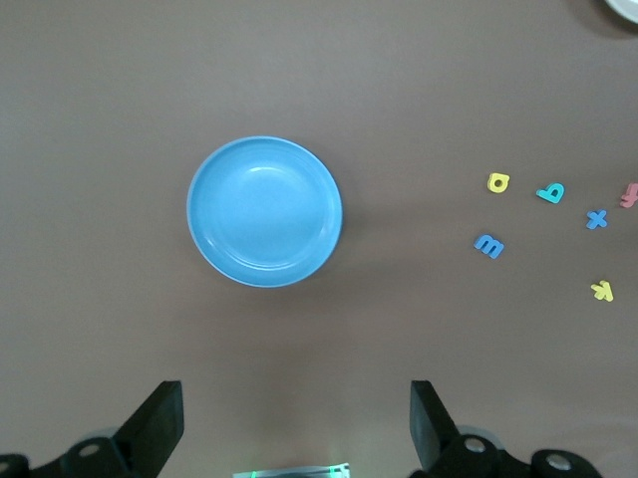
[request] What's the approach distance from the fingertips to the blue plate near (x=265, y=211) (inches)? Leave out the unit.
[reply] 14.1
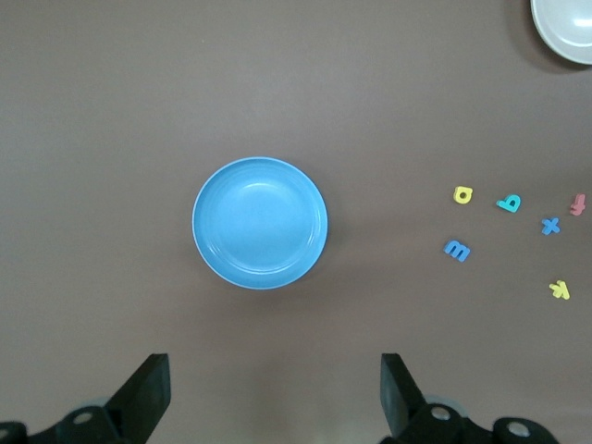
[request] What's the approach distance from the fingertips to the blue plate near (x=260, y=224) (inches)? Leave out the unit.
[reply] 15.1
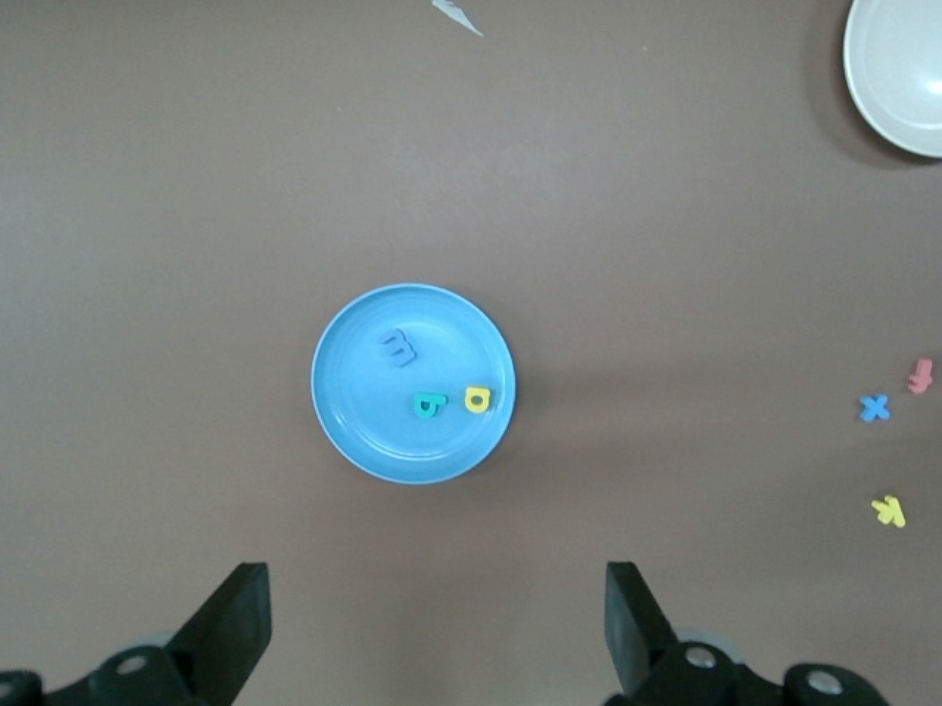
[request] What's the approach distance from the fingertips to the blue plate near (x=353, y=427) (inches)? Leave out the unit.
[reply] 15.9
